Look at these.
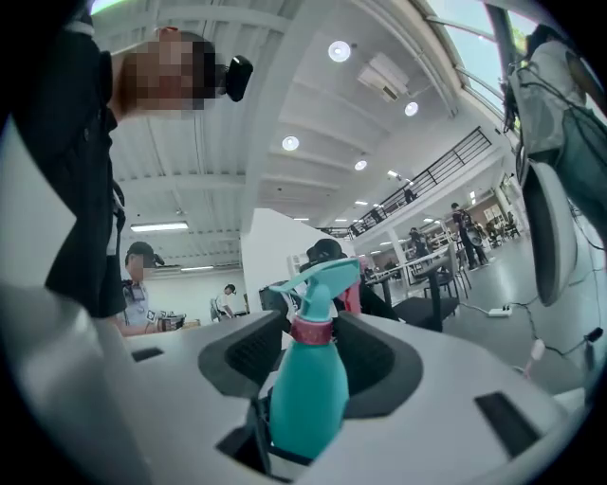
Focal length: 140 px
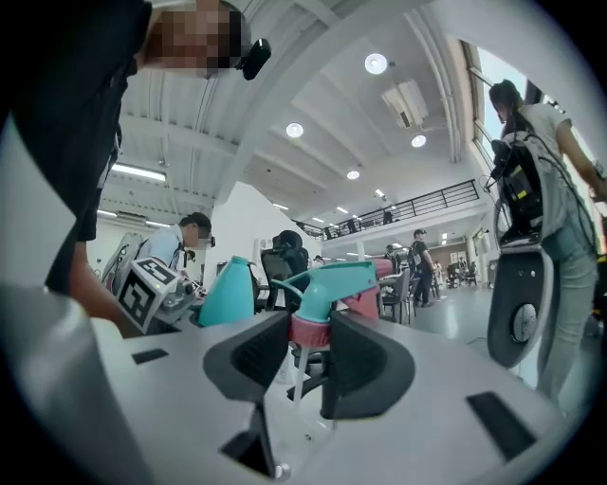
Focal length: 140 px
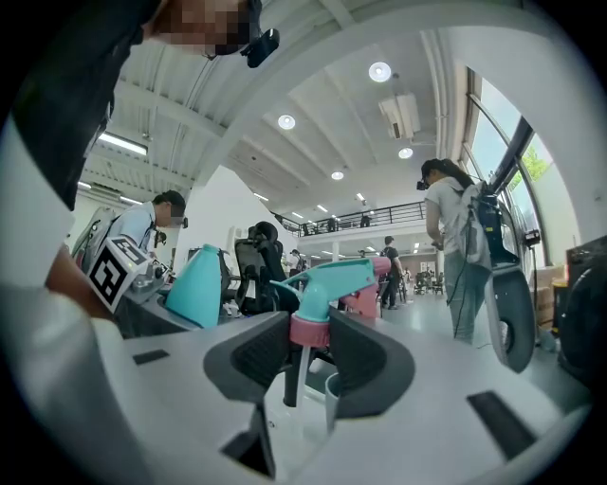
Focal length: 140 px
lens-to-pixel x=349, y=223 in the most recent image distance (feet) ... 21.6
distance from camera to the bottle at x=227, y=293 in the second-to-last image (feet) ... 0.6
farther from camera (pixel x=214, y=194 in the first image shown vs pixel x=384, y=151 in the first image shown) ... pixel x=384, y=151 in the first image shown
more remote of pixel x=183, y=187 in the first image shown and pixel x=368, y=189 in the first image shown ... pixel x=368, y=189 in the first image shown
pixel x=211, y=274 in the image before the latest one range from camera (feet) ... 8.3
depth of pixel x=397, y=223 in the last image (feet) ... 16.4
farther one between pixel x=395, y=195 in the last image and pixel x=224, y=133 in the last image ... pixel x=395, y=195 in the last image
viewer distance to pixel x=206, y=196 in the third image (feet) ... 9.3
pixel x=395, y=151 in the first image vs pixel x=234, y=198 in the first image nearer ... pixel x=234, y=198 in the first image
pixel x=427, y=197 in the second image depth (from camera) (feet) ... 14.6
